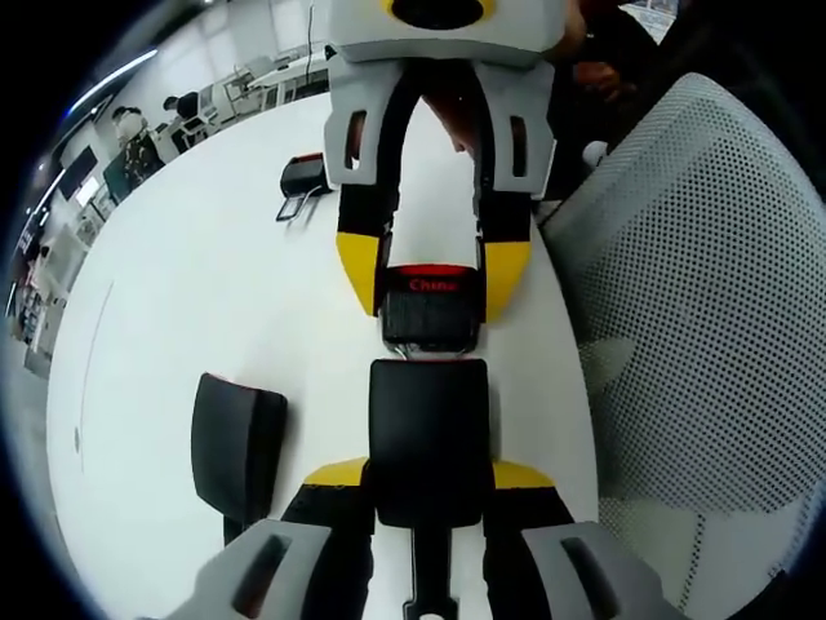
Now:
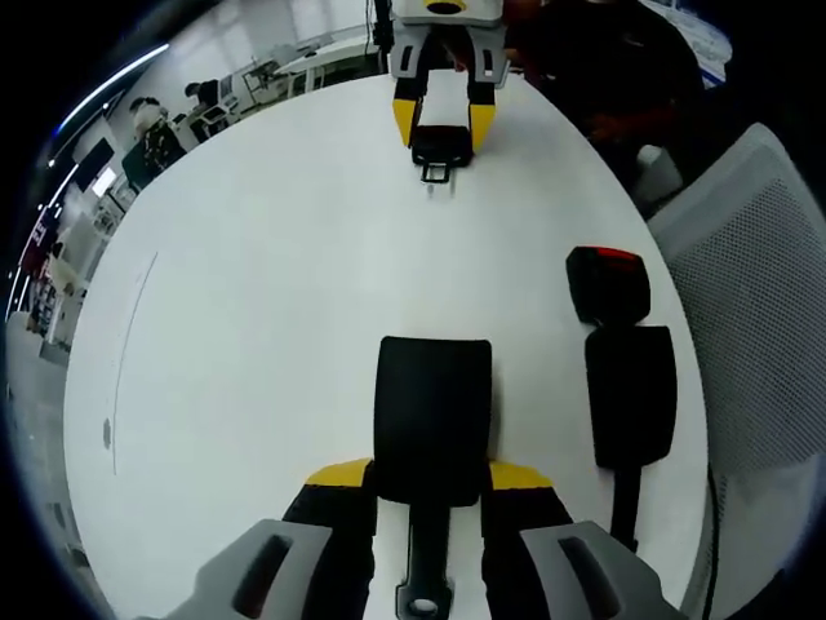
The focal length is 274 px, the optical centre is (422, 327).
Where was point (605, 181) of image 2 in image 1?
hidden
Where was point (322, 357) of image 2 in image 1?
[190, 379]
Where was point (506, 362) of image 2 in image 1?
[313, 394]
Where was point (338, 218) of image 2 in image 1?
[220, 255]
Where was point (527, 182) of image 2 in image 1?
hidden
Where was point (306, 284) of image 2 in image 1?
[189, 316]
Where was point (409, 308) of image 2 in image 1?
[246, 339]
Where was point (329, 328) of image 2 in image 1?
[197, 355]
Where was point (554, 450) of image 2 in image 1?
hidden
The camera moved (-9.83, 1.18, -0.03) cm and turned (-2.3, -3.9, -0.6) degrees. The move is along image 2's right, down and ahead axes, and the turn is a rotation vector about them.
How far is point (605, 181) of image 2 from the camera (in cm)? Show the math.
Same point in image 1: hidden, so can't triangulate
Depth by eye ≈ 20.2 cm
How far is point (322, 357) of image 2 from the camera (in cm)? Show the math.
Same point in image 1: (190, 379)
Lens distortion: too large to triangulate
Depth by eye ≈ 15.5 cm
